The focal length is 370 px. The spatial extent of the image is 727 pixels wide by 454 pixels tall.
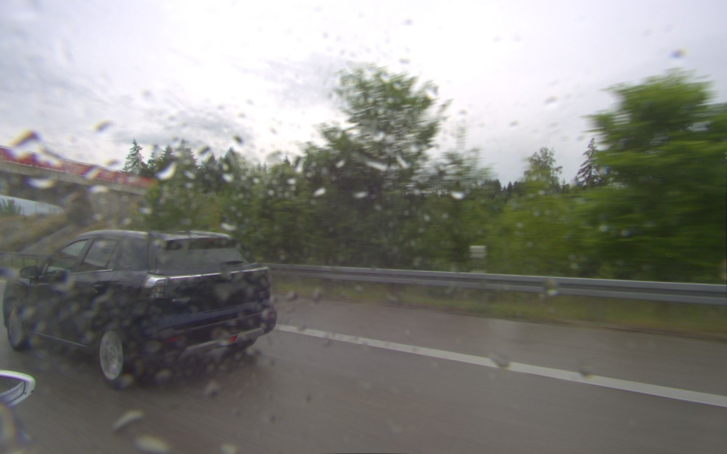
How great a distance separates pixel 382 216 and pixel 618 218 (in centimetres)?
668

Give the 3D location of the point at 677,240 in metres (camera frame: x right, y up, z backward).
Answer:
(6.75, -0.14, -8.00)

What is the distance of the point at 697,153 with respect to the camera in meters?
7.75

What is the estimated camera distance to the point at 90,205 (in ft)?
108

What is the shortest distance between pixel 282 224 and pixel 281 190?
1572 millimetres

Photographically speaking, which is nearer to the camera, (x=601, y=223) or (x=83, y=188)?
(x=601, y=223)

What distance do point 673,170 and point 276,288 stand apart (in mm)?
9134

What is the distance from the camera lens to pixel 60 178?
30.7m

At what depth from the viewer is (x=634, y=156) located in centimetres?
782

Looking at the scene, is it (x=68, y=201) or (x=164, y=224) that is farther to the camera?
(x=68, y=201)

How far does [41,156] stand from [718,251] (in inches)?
1600

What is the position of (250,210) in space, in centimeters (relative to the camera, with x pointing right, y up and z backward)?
(-504, 98, -1646)

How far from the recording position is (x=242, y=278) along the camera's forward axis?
9.52 feet

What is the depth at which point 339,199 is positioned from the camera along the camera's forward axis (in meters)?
11.9

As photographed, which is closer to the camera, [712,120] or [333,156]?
[712,120]

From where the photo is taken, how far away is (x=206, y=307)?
296 centimetres

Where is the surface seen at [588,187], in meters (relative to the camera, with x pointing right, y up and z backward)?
(5.82, 1.16, -9.64)

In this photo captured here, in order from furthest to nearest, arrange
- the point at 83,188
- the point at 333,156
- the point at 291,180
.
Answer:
the point at 83,188, the point at 291,180, the point at 333,156

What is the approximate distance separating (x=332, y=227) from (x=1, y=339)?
9404 millimetres

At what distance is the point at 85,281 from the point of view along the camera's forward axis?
3.92 m

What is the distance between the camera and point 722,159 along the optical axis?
321 inches

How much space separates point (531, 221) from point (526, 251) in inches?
49.1

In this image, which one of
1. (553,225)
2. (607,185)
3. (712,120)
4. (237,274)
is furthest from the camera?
(553,225)
